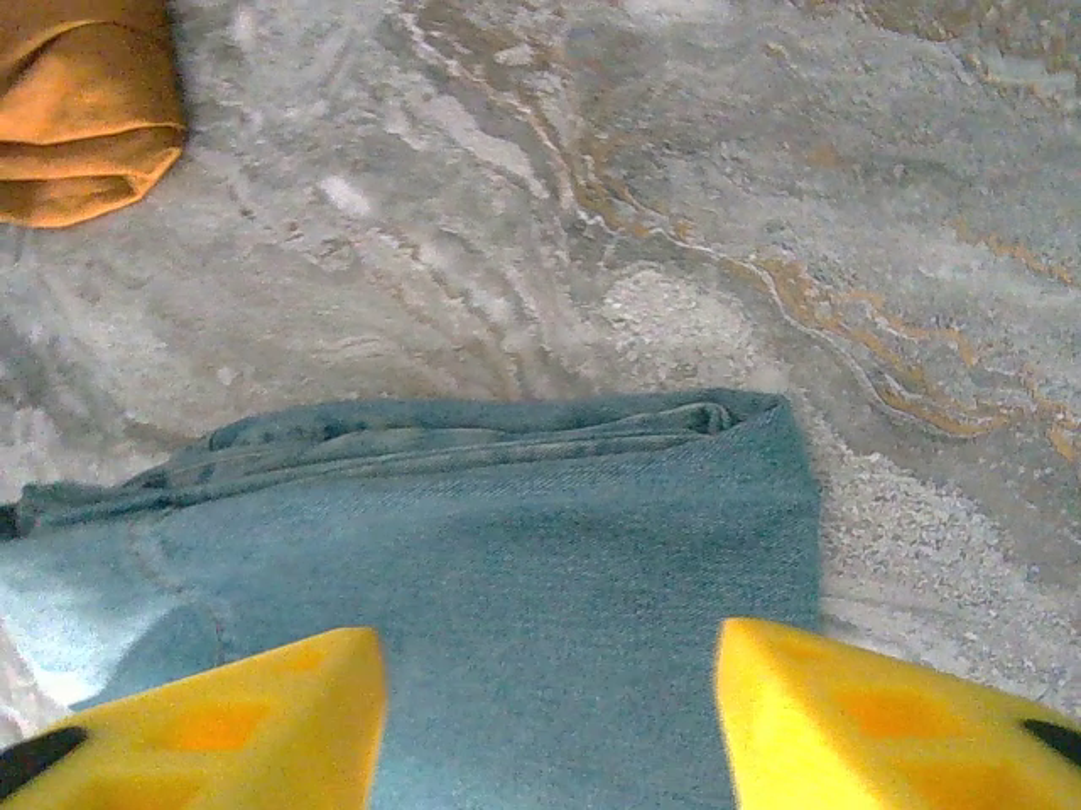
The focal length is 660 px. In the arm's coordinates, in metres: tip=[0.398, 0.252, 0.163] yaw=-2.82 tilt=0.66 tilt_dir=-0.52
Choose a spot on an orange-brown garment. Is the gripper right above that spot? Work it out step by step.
Orange-brown garment: pixel (92, 113)
Going straight down, the gripper lands at: (736, 526)
Offset right in the image: about -0.298 m
Offset up in the image: about 0.191 m
Image right, in the arm's axes = (cos(yaw), sin(yaw)) = (cos(-2.82), sin(-2.82)) = (-0.949, -0.316)
Image up, in the arm's axes = (-sin(yaw), cos(yaw)) = (0.316, -0.949)
Move = offset right * image right + offset up * image up = -0.298 * (-0.949, -0.316) + 0.191 * (0.316, -0.949) = (0.343, -0.087) m
New position = tip + move = (0.398, 0.252) + (0.343, -0.087) = (0.741, 0.165) m
Length of the move = sqrt(0.343^2 + (-0.087)^2) = 0.354 m
Lined up (within 0.02 m)? 0.354 >= 0.02, so no
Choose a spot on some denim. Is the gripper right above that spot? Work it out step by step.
Denim: pixel (546, 557)
Going straight down, the gripper lands at: (736, 526)
Offset right in the image: about -0.059 m
Offset up in the image: about -0.011 m
Image right, in the arm's axes = (cos(yaw), sin(yaw)) = (cos(-2.82), sin(-2.82)) = (-0.949, -0.316)
Image up, in the arm's axes = (-sin(yaw), cos(yaw)) = (0.316, -0.949)
Move = offset right * image right + offset up * image up = -0.059 * (-0.949, -0.316) + (-0.011) * (0.316, -0.949) = (0.053, 0.029) m
New position = tip + move = (0.398, 0.252) + (0.053, 0.029) = (0.451, 0.281) m
Length of the move = sqrt(0.053^2 + 0.029^2) = 0.060 m
Lined up (within 0.02 m)? 0.060 >= 0.02, so no
